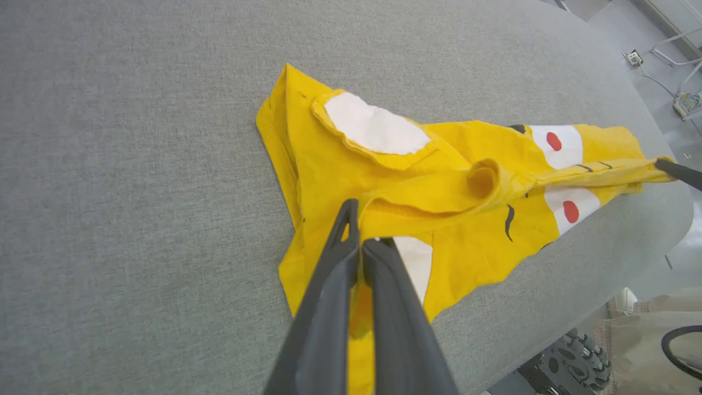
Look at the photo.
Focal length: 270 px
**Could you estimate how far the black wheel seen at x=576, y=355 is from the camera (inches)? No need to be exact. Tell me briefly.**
About 17 in.

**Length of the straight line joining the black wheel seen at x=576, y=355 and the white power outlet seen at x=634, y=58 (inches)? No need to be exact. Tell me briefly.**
Roughly 85 in in a straight line.

